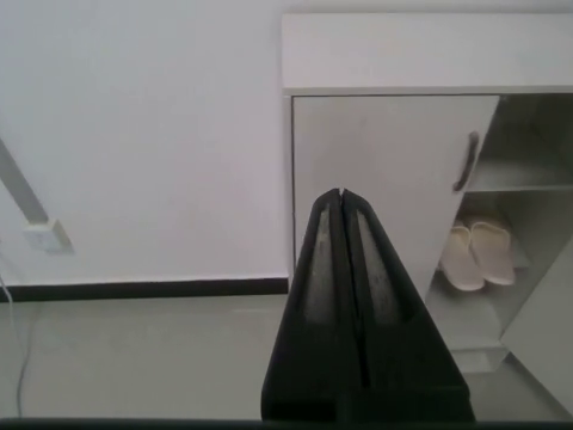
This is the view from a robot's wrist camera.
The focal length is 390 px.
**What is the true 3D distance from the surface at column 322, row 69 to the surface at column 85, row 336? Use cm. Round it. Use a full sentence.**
A straight line from the surface at column 322, row 69 to the surface at column 85, row 336 would be 98 cm long.

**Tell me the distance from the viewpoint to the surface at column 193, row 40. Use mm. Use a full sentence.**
Looking through the camera, the surface at column 193, row 40 is about 670 mm away.

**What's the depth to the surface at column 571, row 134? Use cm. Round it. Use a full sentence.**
Seen from the camera, the surface at column 571, row 134 lies at a depth of 65 cm.

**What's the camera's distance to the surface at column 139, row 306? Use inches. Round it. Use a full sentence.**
The surface at column 139, row 306 has a depth from the camera of 44 in.

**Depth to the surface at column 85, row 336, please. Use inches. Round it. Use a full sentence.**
The camera sees the surface at column 85, row 336 at a depth of 42 in.

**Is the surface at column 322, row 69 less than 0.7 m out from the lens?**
Yes.

